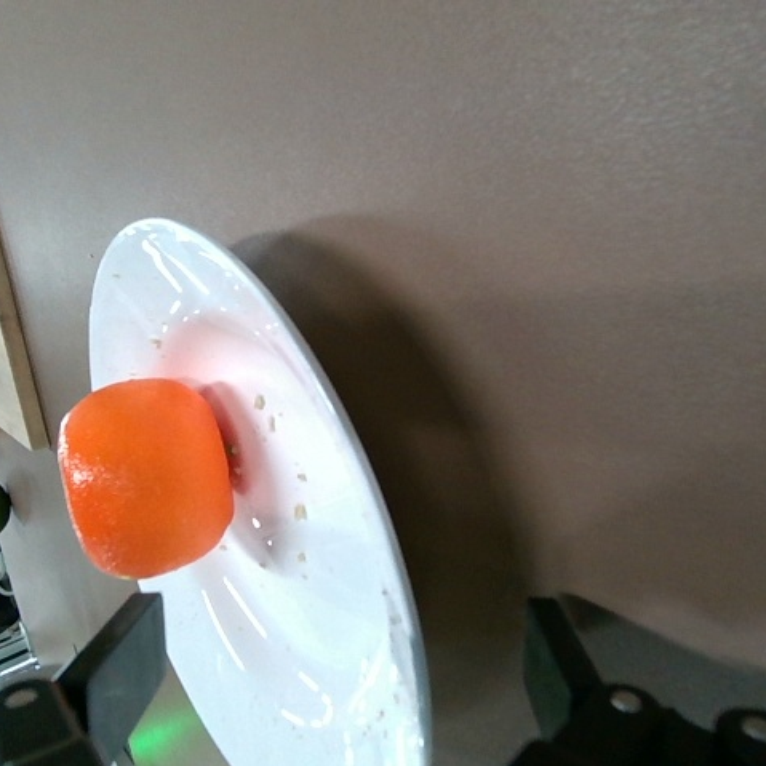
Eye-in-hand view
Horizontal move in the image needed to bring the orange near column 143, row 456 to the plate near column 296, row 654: right.
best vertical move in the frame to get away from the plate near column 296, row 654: up
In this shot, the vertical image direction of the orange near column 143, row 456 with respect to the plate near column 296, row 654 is up.
